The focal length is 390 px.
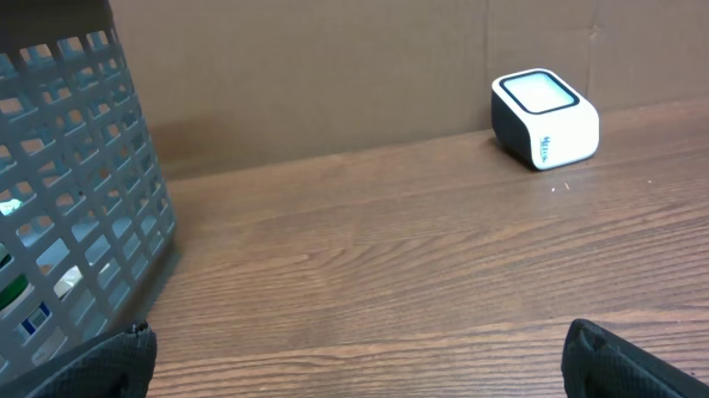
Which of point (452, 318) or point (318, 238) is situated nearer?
point (452, 318)

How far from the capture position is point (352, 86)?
0.591 metres

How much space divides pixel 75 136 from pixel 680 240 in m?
0.497

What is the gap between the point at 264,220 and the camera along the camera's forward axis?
0.487 metres

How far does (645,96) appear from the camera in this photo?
1.889 feet

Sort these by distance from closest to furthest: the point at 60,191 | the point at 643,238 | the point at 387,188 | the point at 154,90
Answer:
1. the point at 60,191
2. the point at 643,238
3. the point at 387,188
4. the point at 154,90

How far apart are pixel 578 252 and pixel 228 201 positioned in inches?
17.10

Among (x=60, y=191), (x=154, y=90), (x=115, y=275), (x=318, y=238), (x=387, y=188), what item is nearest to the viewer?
(x=60, y=191)

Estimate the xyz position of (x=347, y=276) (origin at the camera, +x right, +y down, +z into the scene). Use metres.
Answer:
(-0.007, 0.074, 0.369)

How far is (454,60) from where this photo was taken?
564 mm

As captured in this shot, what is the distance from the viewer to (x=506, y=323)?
0.955 feet

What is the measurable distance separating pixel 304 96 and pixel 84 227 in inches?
15.08

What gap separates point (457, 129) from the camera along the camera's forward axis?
2.022 ft

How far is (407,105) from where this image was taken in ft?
1.974

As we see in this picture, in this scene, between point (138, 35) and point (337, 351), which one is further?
point (138, 35)

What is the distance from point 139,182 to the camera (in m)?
0.372

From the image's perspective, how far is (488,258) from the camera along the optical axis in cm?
35.4

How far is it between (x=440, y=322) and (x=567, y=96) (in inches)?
13.31

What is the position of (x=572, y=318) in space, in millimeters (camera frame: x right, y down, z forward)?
(161, 88, 284)

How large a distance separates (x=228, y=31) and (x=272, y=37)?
0.063 meters

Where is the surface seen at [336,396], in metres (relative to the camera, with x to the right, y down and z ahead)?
(-0.012, 0.136, 0.265)

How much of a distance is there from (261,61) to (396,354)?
46.7 centimetres

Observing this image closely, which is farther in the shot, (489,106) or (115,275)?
(489,106)
